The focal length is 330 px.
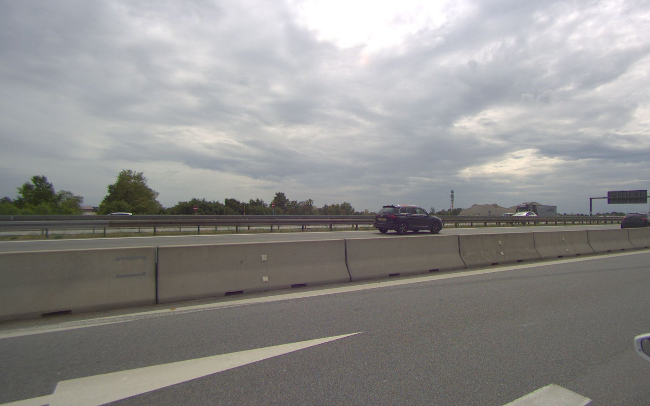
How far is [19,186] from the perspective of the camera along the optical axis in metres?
75.1

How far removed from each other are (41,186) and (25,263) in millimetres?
93094

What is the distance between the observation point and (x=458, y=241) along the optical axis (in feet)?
28.4

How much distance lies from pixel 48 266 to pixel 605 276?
415 inches

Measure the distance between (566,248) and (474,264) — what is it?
502 centimetres

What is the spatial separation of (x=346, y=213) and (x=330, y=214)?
350cm

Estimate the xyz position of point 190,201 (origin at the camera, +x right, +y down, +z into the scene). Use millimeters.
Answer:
(-21441, -571, 52263)

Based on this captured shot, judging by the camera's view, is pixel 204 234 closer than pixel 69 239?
No

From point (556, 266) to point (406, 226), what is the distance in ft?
34.5

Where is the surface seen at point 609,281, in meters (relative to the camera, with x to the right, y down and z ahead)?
(5.86, 1.52, 6.92)

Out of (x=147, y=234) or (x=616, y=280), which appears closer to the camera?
(x=616, y=280)

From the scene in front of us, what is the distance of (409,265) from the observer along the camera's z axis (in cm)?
765

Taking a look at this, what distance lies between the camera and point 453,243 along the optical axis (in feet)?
28.1

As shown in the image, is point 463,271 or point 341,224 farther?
point 341,224

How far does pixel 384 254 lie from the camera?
7.45 meters

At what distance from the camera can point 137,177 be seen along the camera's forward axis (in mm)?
63095

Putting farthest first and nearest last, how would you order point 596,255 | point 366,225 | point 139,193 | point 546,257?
point 139,193 → point 366,225 → point 596,255 → point 546,257

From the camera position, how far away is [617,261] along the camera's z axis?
31.5 feet

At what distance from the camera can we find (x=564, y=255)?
10631mm

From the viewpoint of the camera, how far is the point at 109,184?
2449 inches

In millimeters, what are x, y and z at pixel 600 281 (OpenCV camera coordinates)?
(5687, 1526, 6956)

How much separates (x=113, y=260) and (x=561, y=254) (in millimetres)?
12109

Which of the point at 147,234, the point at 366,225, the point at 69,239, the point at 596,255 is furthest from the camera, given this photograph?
the point at 366,225
